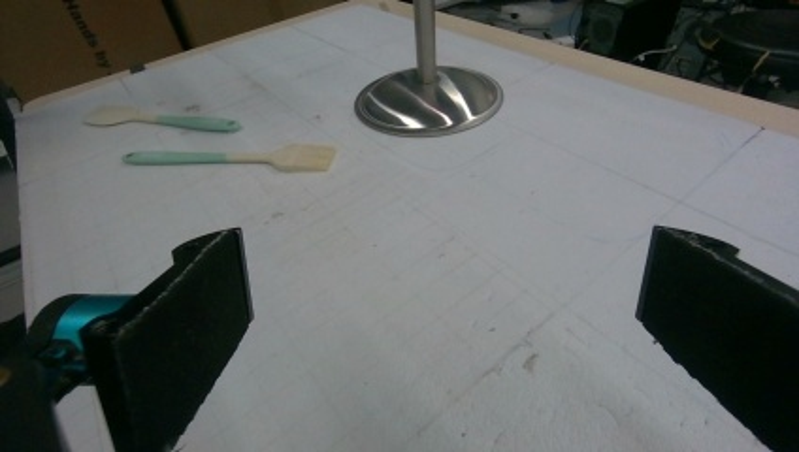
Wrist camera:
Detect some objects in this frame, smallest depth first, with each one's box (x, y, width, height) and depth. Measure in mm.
metal stand: [354, 0, 149, 136]; 391 mm
silicone spoon: [85, 105, 156, 27]; 460 mm
brown cardboard box: [0, 0, 181, 102]; 1346 mm

